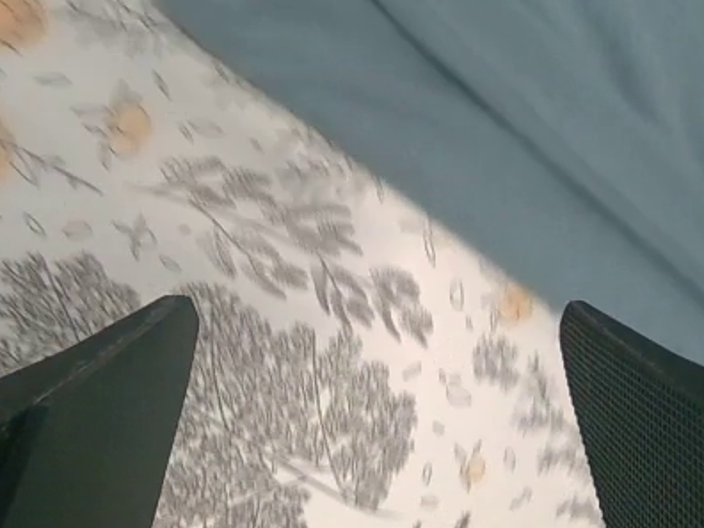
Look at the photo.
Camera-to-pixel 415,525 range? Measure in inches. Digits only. 10.4
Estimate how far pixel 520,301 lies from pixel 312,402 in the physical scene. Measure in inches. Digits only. 3.3
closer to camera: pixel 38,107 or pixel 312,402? pixel 38,107
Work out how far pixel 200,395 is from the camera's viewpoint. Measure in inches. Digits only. 9.3
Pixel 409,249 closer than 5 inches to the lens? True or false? False.
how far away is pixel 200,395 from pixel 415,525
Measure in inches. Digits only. 3.8
